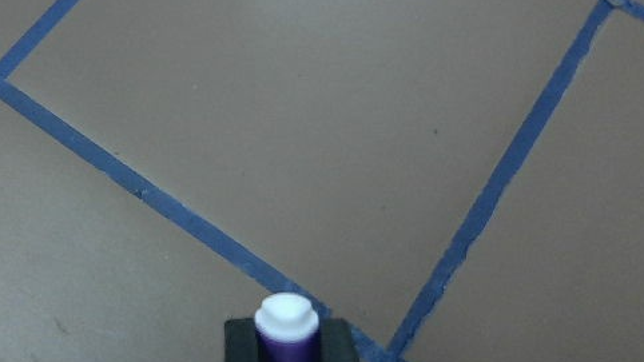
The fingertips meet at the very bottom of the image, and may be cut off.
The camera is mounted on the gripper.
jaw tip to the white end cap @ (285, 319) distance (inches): 1.0
